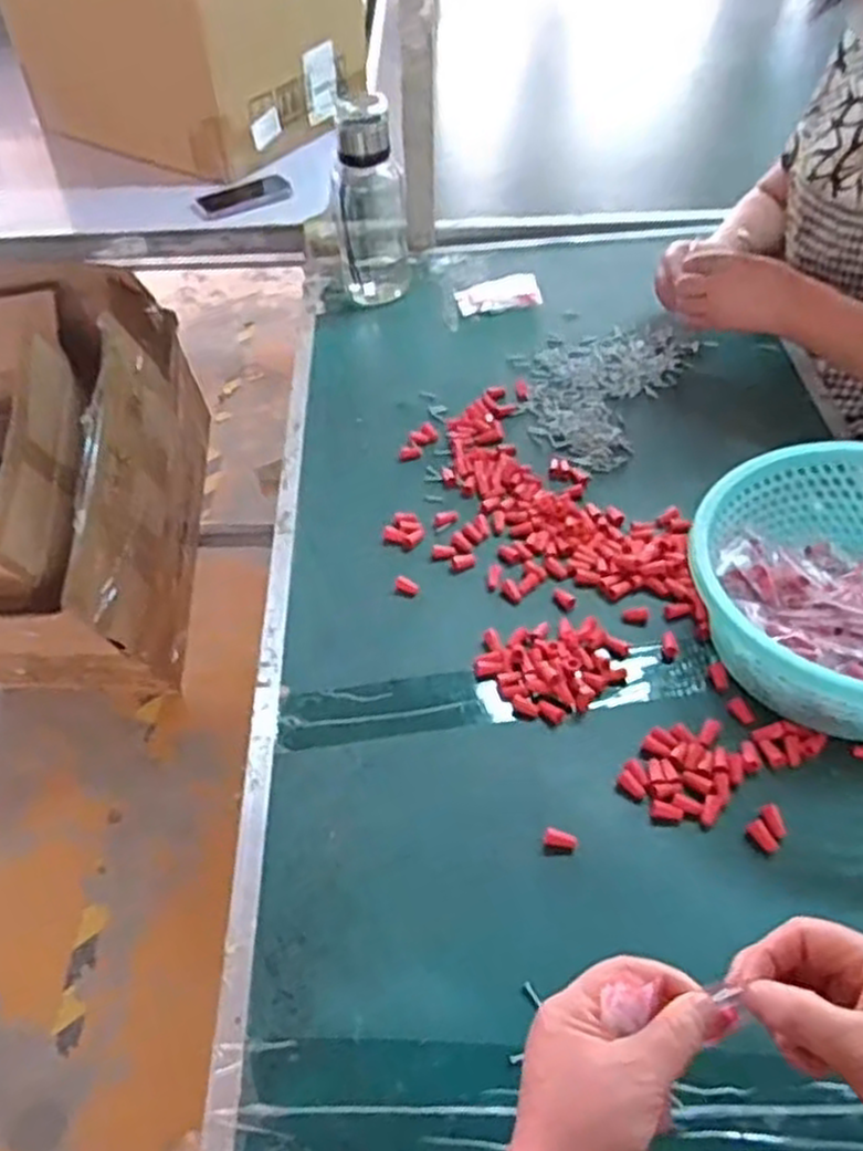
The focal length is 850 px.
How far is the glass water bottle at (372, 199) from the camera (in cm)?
105.4
